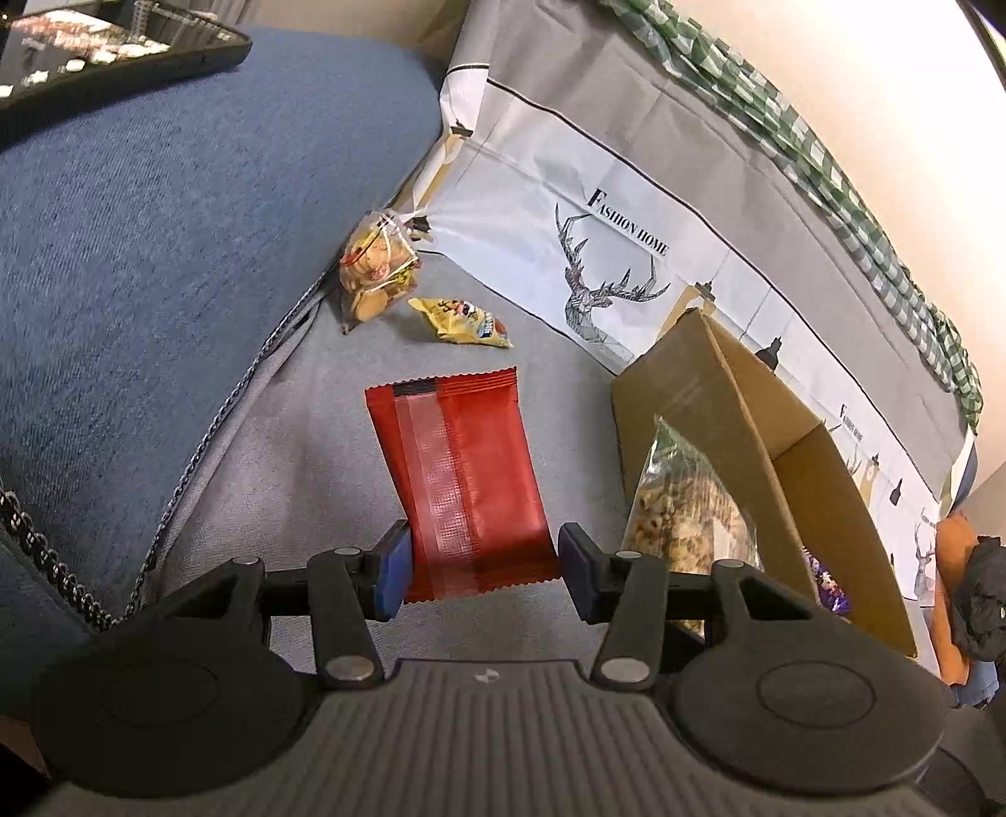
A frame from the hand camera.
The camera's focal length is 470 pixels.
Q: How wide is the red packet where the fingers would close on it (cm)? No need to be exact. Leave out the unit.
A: 5
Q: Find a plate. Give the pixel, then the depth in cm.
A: Not in frame.
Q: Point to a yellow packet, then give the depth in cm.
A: <463, 324>, 36 cm
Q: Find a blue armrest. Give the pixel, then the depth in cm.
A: <158, 208>, 9 cm
